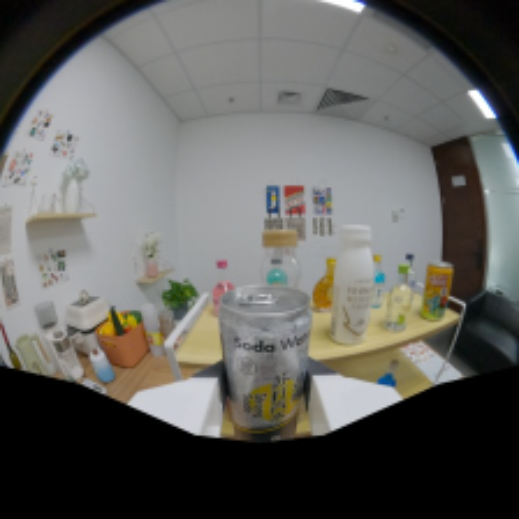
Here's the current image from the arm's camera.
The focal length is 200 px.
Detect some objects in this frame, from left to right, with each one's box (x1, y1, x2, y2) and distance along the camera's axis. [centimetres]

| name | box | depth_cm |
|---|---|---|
| orange basket | [95, 322, 148, 368] | 55.0 |
| white bottle | [141, 304, 165, 357] | 64.8 |
| green potted plant | [162, 278, 199, 320] | 135.0 |
| clear bottle with cork lid | [260, 229, 301, 287] | 21.4 |
| yellow bottle | [313, 257, 336, 313] | 33.2 |
| white bottle | [331, 225, 373, 345] | 21.0 |
| clear glass bottle | [371, 255, 385, 308] | 31.4 |
| clear glass bottle | [385, 264, 410, 331] | 22.5 |

